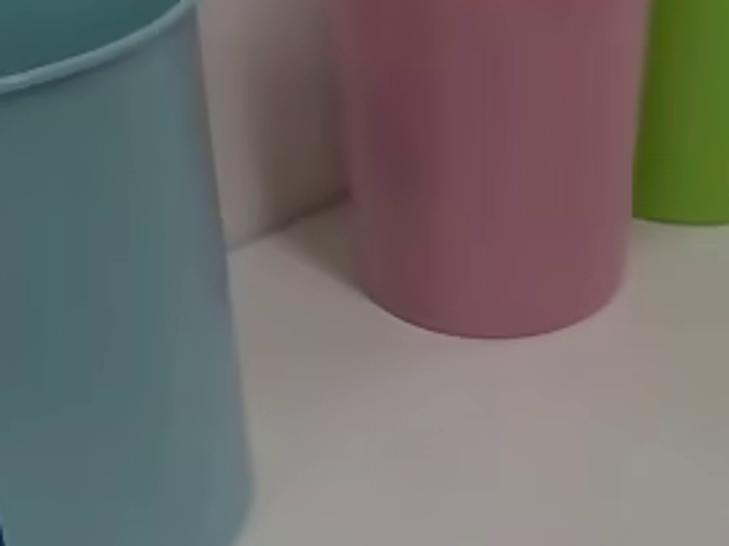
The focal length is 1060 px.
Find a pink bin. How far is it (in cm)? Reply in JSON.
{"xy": [490, 36], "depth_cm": 45.4}
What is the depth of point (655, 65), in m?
0.580
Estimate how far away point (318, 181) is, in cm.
64.9
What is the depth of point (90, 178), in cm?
30.8
